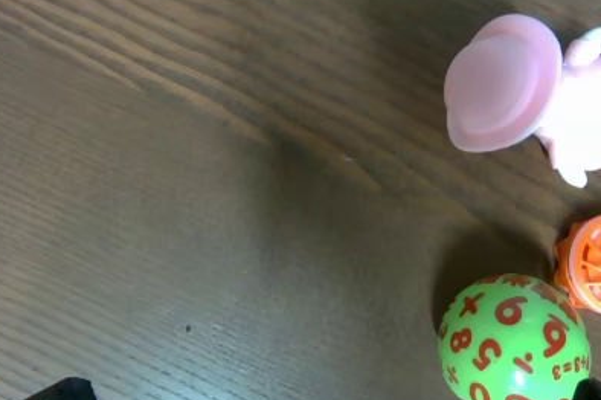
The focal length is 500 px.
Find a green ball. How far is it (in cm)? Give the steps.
Position in the image: (514, 350)
Opposite edges: (443, 365), (584, 332)
Size in pixels = √((584 - 443)² + (365 - 332)²) = 145 px
Physical size ≈ 6.0 cm
Distance from the camera = focal length · physical size / size in pixels = 500 · 6.0 / 145 = 20.7 cm
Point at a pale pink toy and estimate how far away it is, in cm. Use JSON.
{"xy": [586, 101], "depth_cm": 23.6}
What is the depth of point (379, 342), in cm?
25.7
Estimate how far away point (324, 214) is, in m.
0.26
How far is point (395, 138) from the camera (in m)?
0.27
